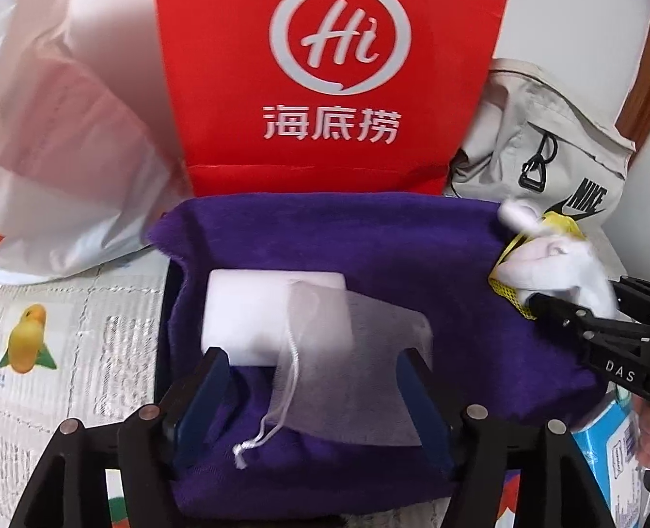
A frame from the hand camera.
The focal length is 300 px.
Query: depth of the purple towel at (415, 249)
Result: 24.6 centimetres
Query: Please tell me the depth of the spot at (240, 502) as seen from the camera.
Result: 10.4 centimetres
Query: Depth estimate for the spot at (409, 444), please.
Result: 14.2 centimetres
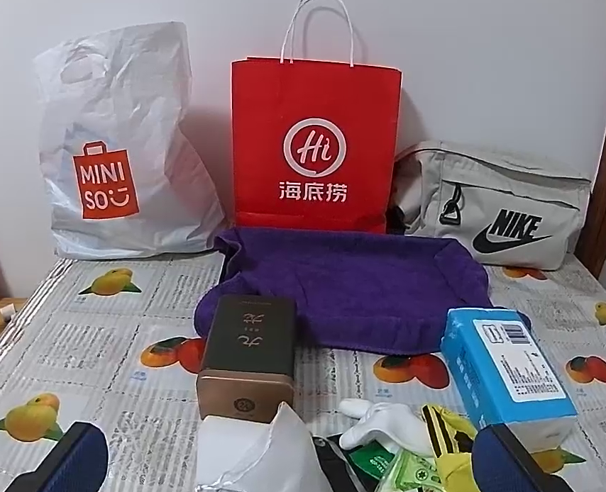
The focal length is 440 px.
Query: depth of the dark box at (248, 364)
Result: 34.6 centimetres
Query: Please tell me the depth of the grey Nike bag at (497, 206) as seen from the camera.
Result: 62.1 centimetres
Query: Depth estimate for the red paper bag at (315, 142), please.
Result: 59.1 centimetres
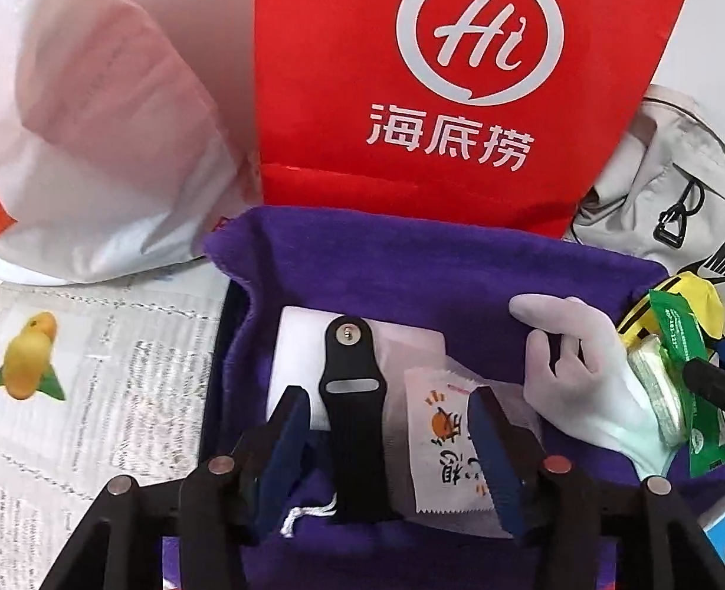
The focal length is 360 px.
Query: depth of the white sachet at (444, 453)
Result: 13.4 centimetres
Query: Please tell me the depth of the spot at (501, 315) as seen from the camera.
Result: 22.6 centimetres
Query: Depth estimate for the spot at (656, 269), please.
Result: 23.3 centimetres
